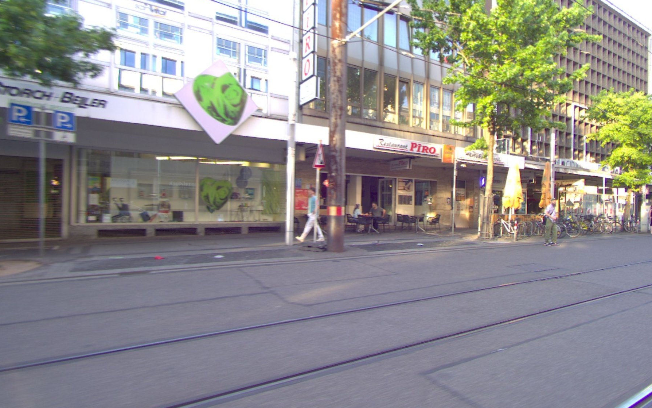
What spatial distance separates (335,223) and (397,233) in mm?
5635

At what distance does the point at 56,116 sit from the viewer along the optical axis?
8442 mm

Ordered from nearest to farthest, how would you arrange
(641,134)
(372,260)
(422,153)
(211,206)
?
(372,260) → (211,206) → (422,153) → (641,134)

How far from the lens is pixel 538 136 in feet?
80.6

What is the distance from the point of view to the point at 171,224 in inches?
504

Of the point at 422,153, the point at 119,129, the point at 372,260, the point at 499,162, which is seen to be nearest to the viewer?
the point at 372,260

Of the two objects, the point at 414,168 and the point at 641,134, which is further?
the point at 641,134

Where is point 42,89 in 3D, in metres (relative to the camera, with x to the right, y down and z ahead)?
(-6.77, -2.62, 8.70)

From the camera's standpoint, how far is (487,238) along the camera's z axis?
14.7 meters

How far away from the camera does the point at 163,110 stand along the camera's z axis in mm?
10065

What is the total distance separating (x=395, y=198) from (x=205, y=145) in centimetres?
931

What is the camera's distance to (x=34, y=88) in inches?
340

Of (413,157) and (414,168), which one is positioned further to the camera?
(414,168)

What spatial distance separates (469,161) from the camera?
17063mm

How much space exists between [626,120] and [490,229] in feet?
41.4

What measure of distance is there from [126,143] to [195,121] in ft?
11.2

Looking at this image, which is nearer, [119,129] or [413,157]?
[119,129]

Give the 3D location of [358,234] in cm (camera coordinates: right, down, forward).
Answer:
(131, 118, 1429)

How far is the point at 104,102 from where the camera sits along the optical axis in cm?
934

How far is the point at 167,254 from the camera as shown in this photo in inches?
360

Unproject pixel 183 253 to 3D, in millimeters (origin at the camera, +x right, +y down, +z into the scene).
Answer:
(-3653, 1232, 9321)

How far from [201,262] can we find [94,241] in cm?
519

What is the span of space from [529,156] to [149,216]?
73.8ft
